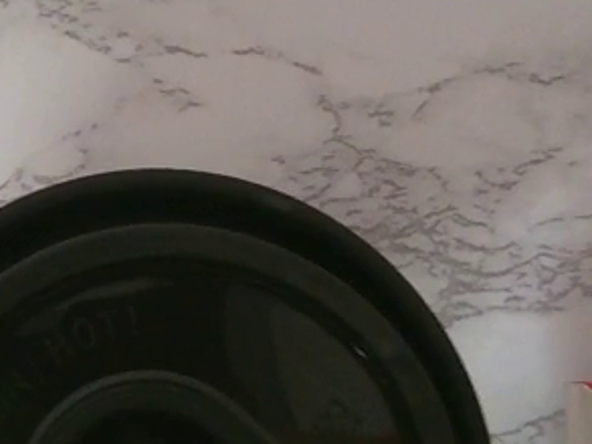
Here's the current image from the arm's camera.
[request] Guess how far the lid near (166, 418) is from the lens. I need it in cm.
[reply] 8.8
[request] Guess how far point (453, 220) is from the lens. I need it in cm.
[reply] 17.3
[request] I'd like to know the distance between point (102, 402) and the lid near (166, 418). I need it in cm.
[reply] 0.8
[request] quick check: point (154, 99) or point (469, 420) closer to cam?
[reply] point (469, 420)
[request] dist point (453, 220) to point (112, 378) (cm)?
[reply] 10.1
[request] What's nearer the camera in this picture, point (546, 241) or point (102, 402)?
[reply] point (102, 402)
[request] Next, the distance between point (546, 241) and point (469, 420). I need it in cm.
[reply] 7.8
